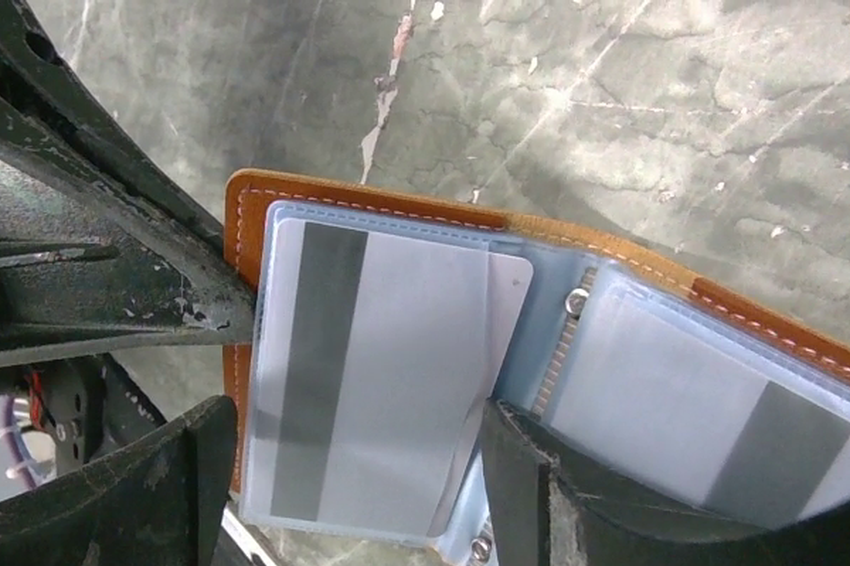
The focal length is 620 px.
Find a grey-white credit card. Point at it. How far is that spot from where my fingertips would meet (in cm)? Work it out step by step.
Where the fingertips would meet: pixel (357, 413), depth ≈ 14.9 cm
Grey-white credit card: pixel (388, 310), depth ≈ 13.1 cm
Ahead = object depth - fingertip depth = 13.1 - 14.9 = -1.8 cm
Right of the fingertips ≈ 0.7 cm
Down from the fingertips ≈ -2.4 cm
Distance = √(ahead² + right² + down²) = √((-1.8)² + 0.7² + (-2.4)²) = 3.1 cm
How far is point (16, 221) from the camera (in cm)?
13.5
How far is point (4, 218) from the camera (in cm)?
13.5
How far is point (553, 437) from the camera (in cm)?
11.2
